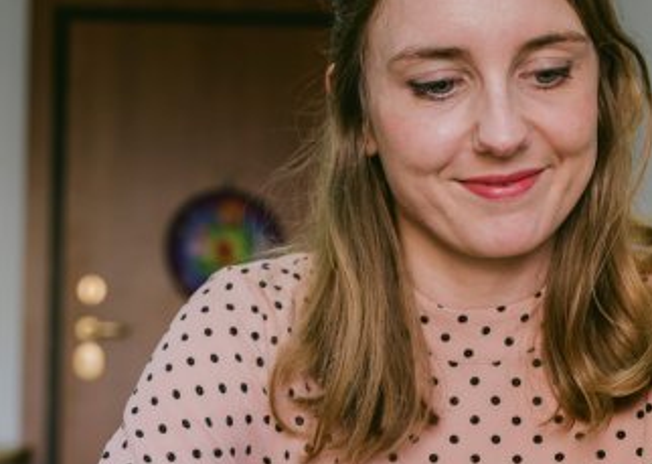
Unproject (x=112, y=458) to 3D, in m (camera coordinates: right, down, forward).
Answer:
(-0.17, 0.18, 1.07)

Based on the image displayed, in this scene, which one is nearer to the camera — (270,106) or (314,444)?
(314,444)

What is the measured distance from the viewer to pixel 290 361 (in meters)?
1.14

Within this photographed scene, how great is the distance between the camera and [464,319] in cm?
119

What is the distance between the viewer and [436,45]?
110cm

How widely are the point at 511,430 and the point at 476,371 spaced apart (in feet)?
0.19

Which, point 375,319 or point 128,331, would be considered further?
point 128,331

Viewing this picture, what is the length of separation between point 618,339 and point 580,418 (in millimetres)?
75

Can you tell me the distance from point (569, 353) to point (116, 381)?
296cm

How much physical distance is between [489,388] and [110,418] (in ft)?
9.64

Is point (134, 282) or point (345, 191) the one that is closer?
point (345, 191)

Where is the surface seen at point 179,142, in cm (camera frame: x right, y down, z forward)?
(-45, -27, 408)

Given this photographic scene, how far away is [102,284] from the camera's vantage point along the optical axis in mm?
3998

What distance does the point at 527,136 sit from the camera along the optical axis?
1.10 m

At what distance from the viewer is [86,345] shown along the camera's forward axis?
13.0 feet

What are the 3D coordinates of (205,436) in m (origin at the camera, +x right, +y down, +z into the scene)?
(-0.10, 0.17, 1.10)

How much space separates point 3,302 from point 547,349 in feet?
10.1

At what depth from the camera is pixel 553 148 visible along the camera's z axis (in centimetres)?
112

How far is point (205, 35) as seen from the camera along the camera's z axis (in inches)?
162

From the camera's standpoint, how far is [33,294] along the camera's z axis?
3961 millimetres

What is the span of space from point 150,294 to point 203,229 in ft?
0.82
